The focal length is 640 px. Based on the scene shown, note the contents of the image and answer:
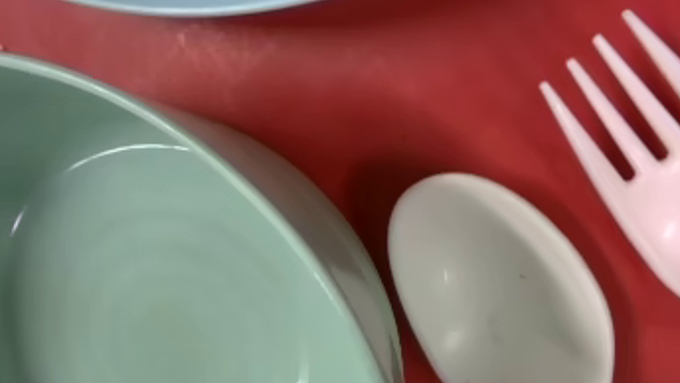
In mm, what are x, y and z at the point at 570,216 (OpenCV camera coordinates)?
(42, 4, 112)

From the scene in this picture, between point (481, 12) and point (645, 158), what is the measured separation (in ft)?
0.123

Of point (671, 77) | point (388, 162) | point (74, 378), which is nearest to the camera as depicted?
point (671, 77)

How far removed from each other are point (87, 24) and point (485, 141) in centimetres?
8.2

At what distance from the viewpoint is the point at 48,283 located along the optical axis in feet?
0.484

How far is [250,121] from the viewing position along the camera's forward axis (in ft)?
0.419

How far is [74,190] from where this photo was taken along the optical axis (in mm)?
141

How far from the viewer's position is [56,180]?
141mm

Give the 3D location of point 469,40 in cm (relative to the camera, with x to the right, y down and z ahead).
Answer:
(2.3, -2.7, 11.2)

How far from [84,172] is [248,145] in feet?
0.130

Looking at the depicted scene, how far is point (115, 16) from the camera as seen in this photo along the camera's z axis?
13.2 centimetres

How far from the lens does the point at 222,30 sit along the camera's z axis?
126mm

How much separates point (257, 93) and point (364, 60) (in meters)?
0.022

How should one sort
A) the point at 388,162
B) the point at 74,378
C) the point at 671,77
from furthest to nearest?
the point at 74,378
the point at 388,162
the point at 671,77

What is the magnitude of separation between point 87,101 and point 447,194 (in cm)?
7.0

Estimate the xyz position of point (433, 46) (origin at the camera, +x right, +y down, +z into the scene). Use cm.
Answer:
(1.7, -2.6, 11.4)

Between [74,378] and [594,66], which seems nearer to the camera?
[594,66]

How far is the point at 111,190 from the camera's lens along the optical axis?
13.8 cm

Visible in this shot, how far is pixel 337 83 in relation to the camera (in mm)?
121

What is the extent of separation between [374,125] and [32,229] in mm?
80

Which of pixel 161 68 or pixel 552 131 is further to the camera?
pixel 161 68

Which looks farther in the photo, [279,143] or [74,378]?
[74,378]

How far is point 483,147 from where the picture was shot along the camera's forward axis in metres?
0.115
